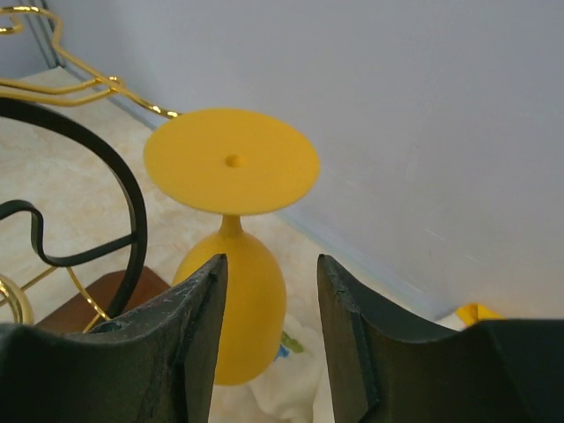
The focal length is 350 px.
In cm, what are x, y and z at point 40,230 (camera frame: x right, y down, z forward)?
(-15.1, 1.0, 21.4)

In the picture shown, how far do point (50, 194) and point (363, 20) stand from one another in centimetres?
45.0

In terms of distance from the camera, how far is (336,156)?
0.390 m

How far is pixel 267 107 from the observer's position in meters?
0.423

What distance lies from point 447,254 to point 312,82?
0.743ft

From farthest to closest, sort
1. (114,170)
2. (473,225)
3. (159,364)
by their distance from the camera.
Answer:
(473,225) → (114,170) → (159,364)

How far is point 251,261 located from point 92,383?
0.487 feet

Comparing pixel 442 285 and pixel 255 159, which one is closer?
pixel 255 159

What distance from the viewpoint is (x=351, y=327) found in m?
0.079

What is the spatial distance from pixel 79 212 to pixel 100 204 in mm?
26

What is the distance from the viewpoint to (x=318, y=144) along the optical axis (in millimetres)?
400

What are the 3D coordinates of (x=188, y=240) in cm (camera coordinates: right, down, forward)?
(-11.8, 3.2, 43.4)

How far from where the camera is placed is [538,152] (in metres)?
0.252

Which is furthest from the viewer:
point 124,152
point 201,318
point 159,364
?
point 124,152

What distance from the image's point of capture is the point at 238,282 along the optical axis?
18.7cm

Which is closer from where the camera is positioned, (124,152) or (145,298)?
(145,298)

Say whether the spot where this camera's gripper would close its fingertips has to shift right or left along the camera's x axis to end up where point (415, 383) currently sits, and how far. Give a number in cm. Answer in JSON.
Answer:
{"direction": "right", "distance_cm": 2.4}

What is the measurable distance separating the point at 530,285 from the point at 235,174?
12.21 inches

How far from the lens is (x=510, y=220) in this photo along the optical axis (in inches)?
11.53

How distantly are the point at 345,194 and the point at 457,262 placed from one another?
0.140 meters

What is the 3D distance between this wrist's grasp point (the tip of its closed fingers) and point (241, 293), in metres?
0.048

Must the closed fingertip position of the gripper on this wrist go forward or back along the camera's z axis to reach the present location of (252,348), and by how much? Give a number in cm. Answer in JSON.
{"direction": "forward", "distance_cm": 5.8}

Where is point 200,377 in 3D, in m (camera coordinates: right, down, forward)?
(-0.022, 0.044, 0.093)

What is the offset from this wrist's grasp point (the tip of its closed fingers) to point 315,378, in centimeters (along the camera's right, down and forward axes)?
(3.2, 12.2, 14.8)

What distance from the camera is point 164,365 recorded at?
2.52 inches

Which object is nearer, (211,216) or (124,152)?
(211,216)

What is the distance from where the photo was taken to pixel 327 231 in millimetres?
455
